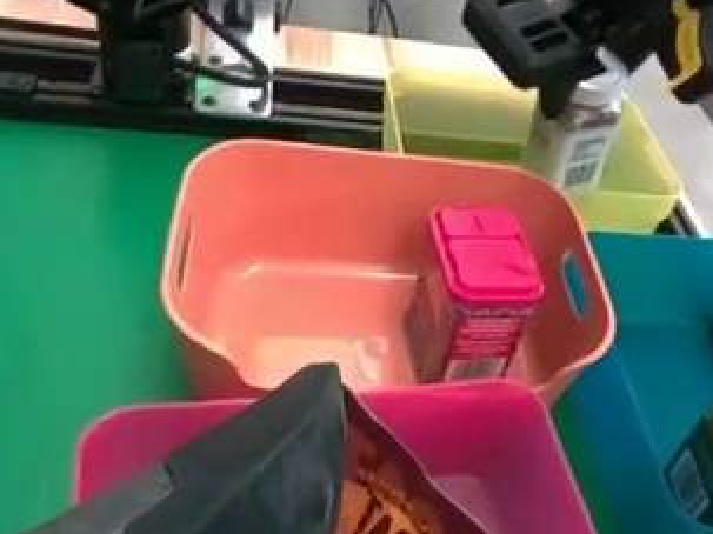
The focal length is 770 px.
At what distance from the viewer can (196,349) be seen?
32.5cm

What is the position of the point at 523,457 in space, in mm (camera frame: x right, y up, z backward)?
(76, -86, -339)

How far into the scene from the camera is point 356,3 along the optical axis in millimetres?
2314

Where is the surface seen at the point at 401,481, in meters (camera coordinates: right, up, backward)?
(0.015, -0.069, -0.247)

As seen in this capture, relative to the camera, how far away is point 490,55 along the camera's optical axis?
386mm

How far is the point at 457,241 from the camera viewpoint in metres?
0.376

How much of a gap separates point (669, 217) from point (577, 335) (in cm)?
19.6

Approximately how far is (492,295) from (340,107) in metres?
0.291

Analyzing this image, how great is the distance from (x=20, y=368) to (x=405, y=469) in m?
0.236

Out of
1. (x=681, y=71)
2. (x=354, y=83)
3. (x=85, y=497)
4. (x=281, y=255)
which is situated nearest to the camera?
(x=85, y=497)

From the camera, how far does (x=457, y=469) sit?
1.209ft

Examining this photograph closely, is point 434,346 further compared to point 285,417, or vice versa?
point 434,346

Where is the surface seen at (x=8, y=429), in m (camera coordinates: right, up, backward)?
(-0.155, -0.074, -0.373)

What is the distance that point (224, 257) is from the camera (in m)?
0.445

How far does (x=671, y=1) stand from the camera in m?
0.358

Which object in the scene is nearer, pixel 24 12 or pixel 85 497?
pixel 85 497

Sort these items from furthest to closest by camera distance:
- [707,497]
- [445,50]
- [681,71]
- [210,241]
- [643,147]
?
[445,50], [643,147], [210,241], [681,71], [707,497]

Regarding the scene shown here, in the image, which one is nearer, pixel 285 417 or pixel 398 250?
pixel 285 417

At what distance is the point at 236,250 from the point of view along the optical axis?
17.70 inches

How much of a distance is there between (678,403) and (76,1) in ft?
1.442

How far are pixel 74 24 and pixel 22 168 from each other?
175 millimetres

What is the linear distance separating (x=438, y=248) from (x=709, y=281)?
20.0 centimetres

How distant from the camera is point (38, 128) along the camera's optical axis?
53.8cm
